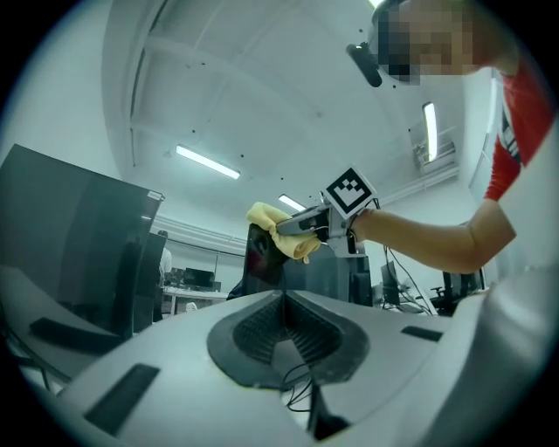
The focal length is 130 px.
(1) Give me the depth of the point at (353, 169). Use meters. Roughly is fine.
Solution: 0.18 m
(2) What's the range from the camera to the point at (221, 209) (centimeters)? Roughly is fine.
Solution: 349 cm
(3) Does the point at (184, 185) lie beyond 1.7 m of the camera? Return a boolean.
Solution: true
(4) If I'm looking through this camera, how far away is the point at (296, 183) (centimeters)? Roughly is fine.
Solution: 335 cm
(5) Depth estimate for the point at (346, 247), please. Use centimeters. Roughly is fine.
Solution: 23 cm
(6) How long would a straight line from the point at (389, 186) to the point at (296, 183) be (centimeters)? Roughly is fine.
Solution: 252 cm
